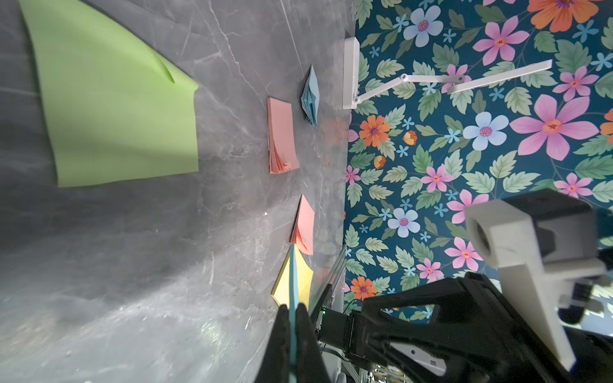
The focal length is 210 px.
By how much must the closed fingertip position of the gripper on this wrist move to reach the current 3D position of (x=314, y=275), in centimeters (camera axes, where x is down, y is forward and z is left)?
(11.0, 35.0, -3.8)

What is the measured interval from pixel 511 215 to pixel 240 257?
201mm

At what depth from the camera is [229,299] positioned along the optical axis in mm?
202

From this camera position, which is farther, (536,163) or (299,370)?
(536,163)

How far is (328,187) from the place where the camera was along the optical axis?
0.487 m

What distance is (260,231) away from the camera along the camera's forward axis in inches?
9.44

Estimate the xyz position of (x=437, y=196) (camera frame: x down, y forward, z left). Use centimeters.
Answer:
(1.1, 63.2, -41.7)

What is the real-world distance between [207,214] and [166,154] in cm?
5.3

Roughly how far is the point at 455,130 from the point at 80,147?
73.6cm

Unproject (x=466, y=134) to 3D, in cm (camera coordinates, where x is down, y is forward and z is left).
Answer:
(-14.7, 57.5, -46.0)

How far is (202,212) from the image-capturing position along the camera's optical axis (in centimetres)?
16.4

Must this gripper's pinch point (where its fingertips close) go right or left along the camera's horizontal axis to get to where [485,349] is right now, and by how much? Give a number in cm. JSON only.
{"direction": "right", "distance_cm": 10.6}

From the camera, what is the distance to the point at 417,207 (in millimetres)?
659

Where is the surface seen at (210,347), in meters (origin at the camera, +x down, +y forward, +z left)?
(0.124, 0.183, 0.074)

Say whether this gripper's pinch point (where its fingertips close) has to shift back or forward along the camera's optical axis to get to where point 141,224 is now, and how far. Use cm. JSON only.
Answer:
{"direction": "forward", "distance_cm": 2.9}

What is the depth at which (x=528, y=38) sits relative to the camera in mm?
489

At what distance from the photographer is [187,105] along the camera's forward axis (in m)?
0.144

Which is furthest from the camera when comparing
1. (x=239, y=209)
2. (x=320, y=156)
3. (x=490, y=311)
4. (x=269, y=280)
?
(x=320, y=156)

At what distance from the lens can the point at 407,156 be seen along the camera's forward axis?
643 mm

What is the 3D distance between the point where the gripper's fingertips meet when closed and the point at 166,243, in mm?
97

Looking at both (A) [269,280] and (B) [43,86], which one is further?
(A) [269,280]

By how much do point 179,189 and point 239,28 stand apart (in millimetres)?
137

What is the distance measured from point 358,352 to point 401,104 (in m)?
0.596

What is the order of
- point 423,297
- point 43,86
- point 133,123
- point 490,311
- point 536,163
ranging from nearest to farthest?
point 43,86, point 133,123, point 490,311, point 423,297, point 536,163

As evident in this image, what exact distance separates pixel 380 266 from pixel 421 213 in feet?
0.723

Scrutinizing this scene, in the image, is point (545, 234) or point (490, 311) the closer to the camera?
point (545, 234)

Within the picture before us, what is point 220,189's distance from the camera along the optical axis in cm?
17.9
